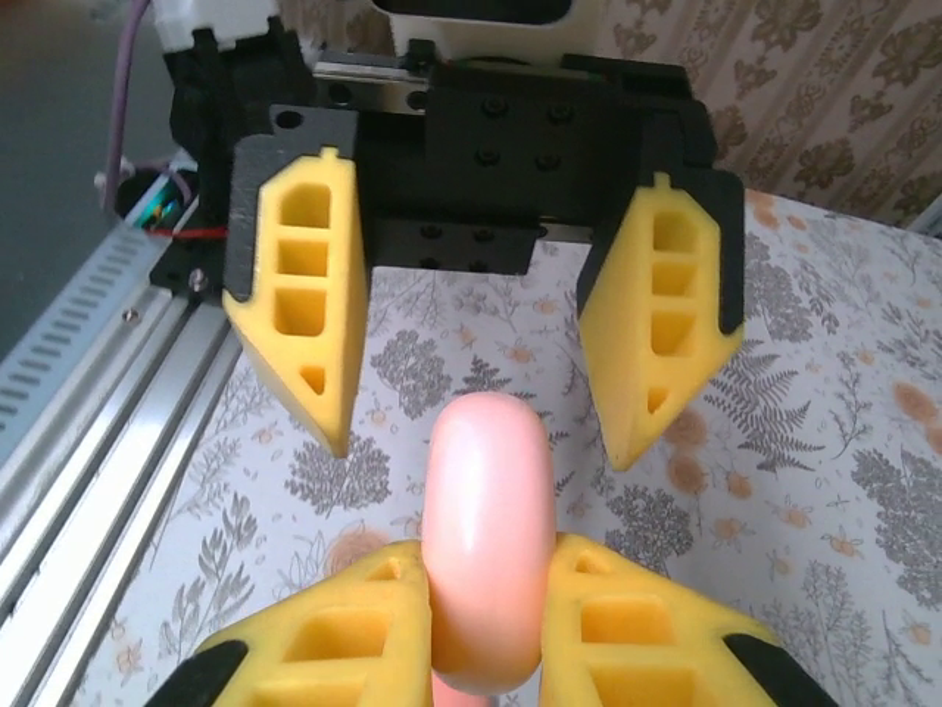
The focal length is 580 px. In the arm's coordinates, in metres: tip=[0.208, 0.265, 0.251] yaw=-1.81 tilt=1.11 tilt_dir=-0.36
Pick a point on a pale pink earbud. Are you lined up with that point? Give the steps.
Pale pink earbud: pixel (489, 519)
Going straight down, the gripper lands at: (482, 572)
Offset right in the picture ≈ -0.003 m
Offset up in the picture ≈ 0.001 m
Picture right, in the arm's axes = (cos(yaw), sin(yaw)) = (cos(-1.81), sin(-1.81)) = (-0.237, -0.972)
Picture up, in the arm's axes = (-sin(yaw), cos(yaw)) = (0.972, -0.237)
Move = offset right × picture right + offset up × picture up = -0.003 × (-0.237, -0.972) + 0.001 × (0.972, -0.237) = (0.002, 0.003) m
Goal = tip + move = (0.208, 0.265) + (0.002, 0.003) = (0.210, 0.268) m
Length of the move = √(0.002² + 0.003²) = 0.004 m
Lined up (within 0.02 m)? 0.004 < 0.02, so yes
